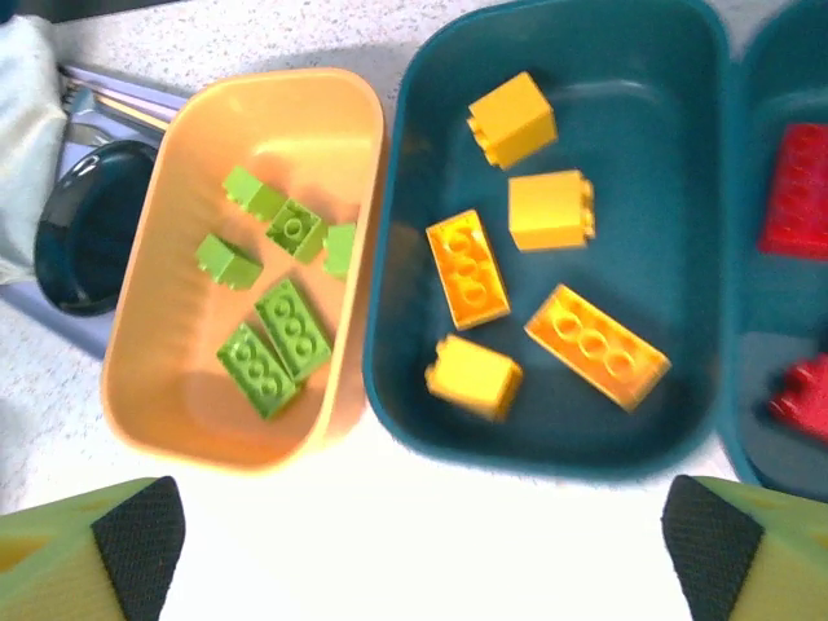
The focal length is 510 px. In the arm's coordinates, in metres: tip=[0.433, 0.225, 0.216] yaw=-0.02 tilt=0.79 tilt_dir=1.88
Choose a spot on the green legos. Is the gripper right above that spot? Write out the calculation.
Green legos: at (278, 342)
Going straight down, the gripper lands at: (520, 477)
Gap right in the image ≈ -0.161 m
Gap up in the image ≈ 0.084 m
Image right, in the arm's axes = (cos(yaw), sin(yaw)) = (cos(-0.02), sin(-0.02)) = (1.000, -0.020)
Image up, in the arm's axes = (-sin(yaw), cos(yaw)) = (0.020, 1.000)
Move = gap right × image right + gap up × image up = -0.161 × (1.000, -0.020) + 0.084 × (0.020, 1.000) = (-0.159, 0.087) m
New position = tip + move = (0.433, 0.225) + (-0.159, 0.087) = (0.274, 0.312) m
Distance to move = √((-0.159)² + 0.087²) = 0.181 m
Lined up (within 0.02 m)? 0.181 ≥ 0.02, so no
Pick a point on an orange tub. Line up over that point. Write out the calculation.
Orange tub: at (183, 375)
Going straight down, the gripper lands at: (520, 477)
Gap right in the image ≈ -0.237 m
Gap up in the image ≈ 0.065 m
Image right, in the arm's axes = (cos(yaw), sin(yaw)) = (cos(-0.02), sin(-0.02)) = (1.000, -0.020)
Image up, in the arm's axes = (-sin(yaw), cos(yaw)) = (0.020, 1.000)
Move = gap right × image right + gap up × image up = -0.237 × (1.000, -0.020) + 0.065 × (0.020, 1.000) = (-0.236, 0.070) m
New position = tip + move = (0.433, 0.225) + (-0.236, 0.070) = (0.197, 0.295) m
Distance to move = √((-0.236)² + 0.070²) = 0.246 m
Lined up already (within 0.02 m)? 0.246 ≥ 0.02, so no
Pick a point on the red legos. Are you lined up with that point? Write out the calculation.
Red legos: at (792, 188)
Going straight down, the gripper lands at: (520, 477)
Gap right in the image ≈ 0.137 m
Gap up in the image ≈ 0.135 m
Image right, in the arm's axes = (cos(yaw), sin(yaw)) = (cos(-0.02), sin(-0.02)) = (1.000, -0.020)
Image up, in the arm's axes = (-sin(yaw), cos(yaw)) = (0.020, 1.000)
Move = gap right × image right + gap up × image up = 0.137 × (1.000, -0.020) + 0.135 × (0.020, 1.000) = (0.140, 0.132) m
New position = tip + move = (0.433, 0.225) + (0.140, 0.132) = (0.573, 0.357) m
Distance to move = √(0.140² + 0.132²) = 0.192 m
Lined up (within 0.02 m)? 0.192 ≥ 0.02, so no
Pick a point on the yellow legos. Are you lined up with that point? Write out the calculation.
Yellow legos: at (468, 271)
Going straight down, the gripper lands at: (520, 477)
Gap right in the image ≈ -0.028 m
Gap up in the image ≈ 0.112 m
Image right, in the arm's axes = (cos(yaw), sin(yaw)) = (cos(-0.02), sin(-0.02)) = (1.000, -0.020)
Image up, in the arm's axes = (-sin(yaw), cos(yaw)) = (0.020, 1.000)
Move = gap right × image right + gap up × image up = -0.028 × (1.000, -0.020) + 0.112 × (0.020, 1.000) = (-0.026, 0.113) m
New position = tip + move = (0.433, 0.225) + (-0.026, 0.113) = (0.407, 0.338) m
Distance to move = √((-0.026)² + 0.113²) = 0.116 m
Lined up (within 0.02 m)? 0.116 ≥ 0.02, so no
